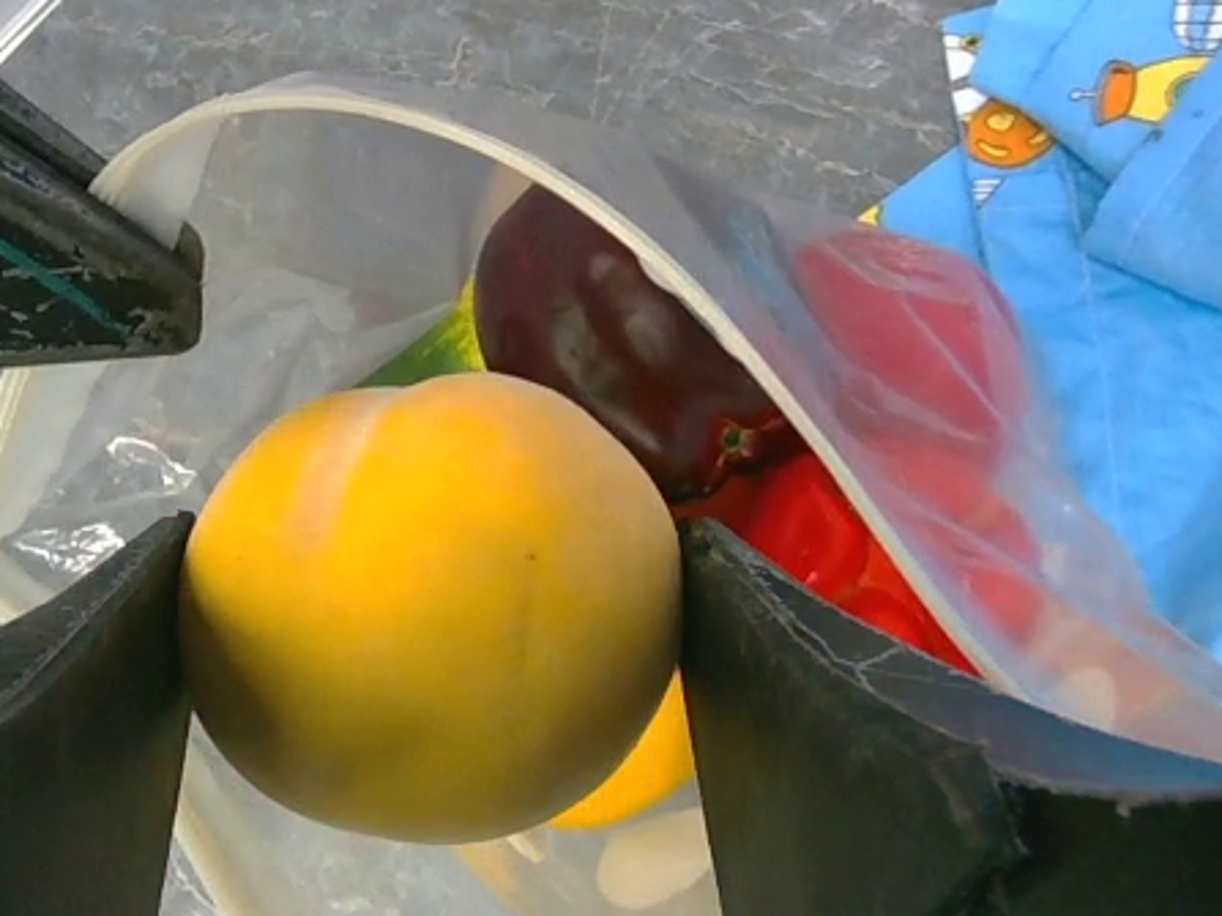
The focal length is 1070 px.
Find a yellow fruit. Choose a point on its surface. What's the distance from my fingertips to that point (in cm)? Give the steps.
Where the fingertips would meet: pixel (440, 532), depth ≈ 14.9 cm
Yellow fruit: pixel (433, 591), depth ≈ 11.3 cm
Ahead = object depth - fingertip depth = 11.3 - 14.9 = -3.6 cm
Right of the fingertips ≈ 0.0 cm
Down from the fingertips ≈ 0.2 cm
Distance = sqrt(ahead^2 + right^2 + down^2) = sqrt((-3.6)^2 + 0.0^2 + 0.2^2) = 3.6 cm
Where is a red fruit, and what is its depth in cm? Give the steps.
Location: (572, 318)
Edges: (487, 239), (723, 474)
Size in the image = sqrt((723 - 487)^2 + (474 - 239)^2) = 333 px
Actual size ≈ 7.7 cm
Distance = focal length * actual size / size in the image = 1070 * 7.7 / 333 = 24.7 cm
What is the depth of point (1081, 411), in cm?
30.4
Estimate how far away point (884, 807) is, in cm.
7.6
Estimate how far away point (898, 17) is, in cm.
36.2
